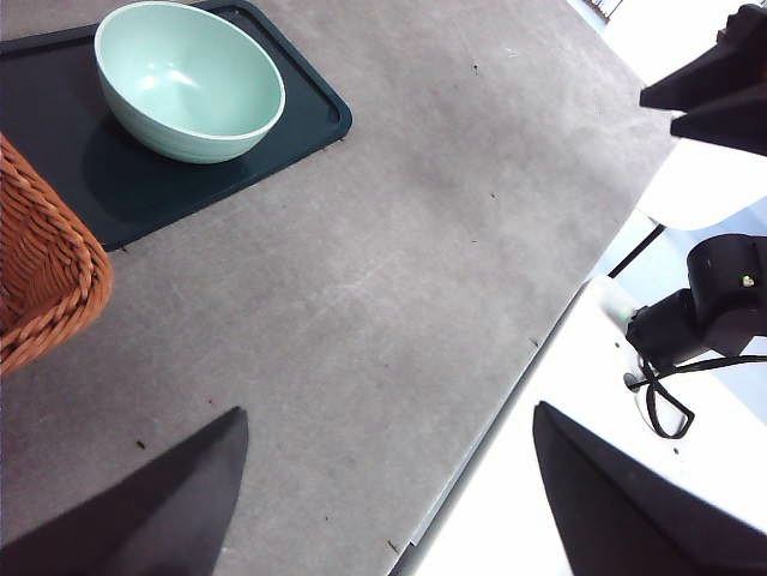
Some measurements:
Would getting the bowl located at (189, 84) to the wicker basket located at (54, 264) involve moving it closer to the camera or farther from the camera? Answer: closer
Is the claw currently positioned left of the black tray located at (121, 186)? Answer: no
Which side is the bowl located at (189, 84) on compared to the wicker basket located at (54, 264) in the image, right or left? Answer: right
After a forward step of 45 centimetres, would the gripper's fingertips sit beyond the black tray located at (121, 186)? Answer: yes
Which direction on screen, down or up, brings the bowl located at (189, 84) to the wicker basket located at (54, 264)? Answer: down
